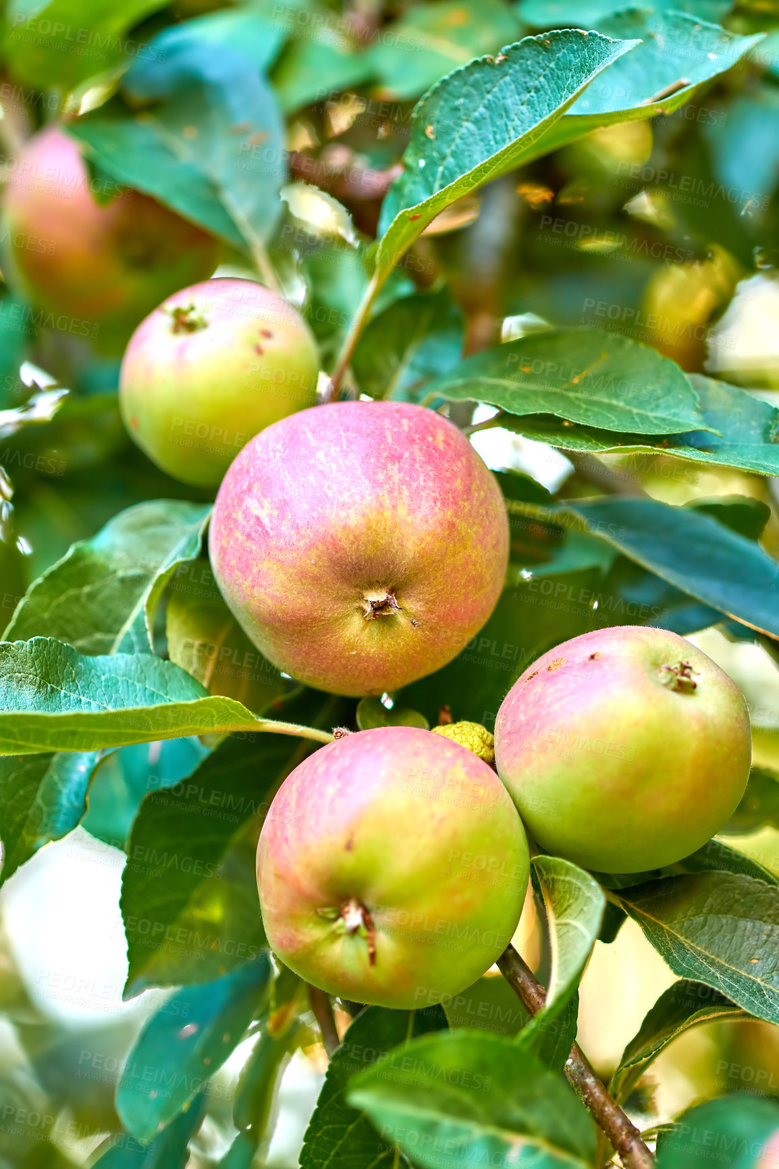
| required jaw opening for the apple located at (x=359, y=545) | 6.7 cm |
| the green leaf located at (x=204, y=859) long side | 9.0 cm |
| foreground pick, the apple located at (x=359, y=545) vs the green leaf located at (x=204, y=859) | the apple |
